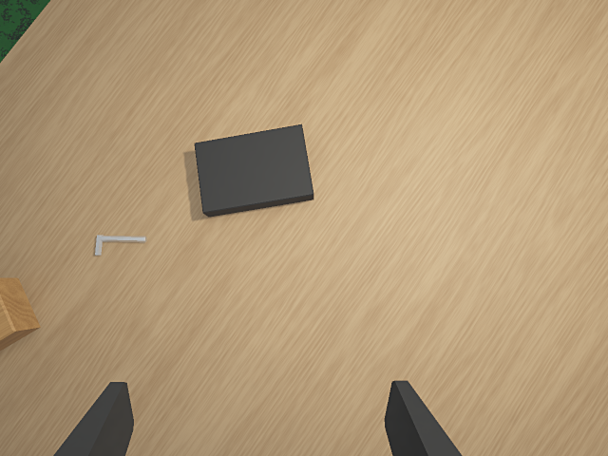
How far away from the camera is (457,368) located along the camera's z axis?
315 mm

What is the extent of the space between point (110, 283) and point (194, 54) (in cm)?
22.3

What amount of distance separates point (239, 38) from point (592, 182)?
329 millimetres

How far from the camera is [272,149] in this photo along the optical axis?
321 millimetres

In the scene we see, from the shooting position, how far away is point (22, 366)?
0.32 metres

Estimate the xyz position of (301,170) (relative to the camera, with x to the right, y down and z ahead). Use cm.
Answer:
(-0.2, -4.7, 31.8)

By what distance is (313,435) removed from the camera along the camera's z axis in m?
0.31

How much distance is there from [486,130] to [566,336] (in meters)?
0.18

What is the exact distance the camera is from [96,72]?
35.6cm

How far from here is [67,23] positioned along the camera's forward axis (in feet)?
1.19

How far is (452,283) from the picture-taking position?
1.063ft

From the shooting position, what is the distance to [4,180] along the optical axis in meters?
0.34

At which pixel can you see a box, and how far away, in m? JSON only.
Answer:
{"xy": [254, 171], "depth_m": 0.318}

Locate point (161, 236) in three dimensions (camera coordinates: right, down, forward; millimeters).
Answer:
(-126, 7, 333)

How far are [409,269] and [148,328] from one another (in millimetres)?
225

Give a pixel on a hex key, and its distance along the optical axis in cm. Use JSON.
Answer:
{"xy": [116, 239], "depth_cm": 32.8}
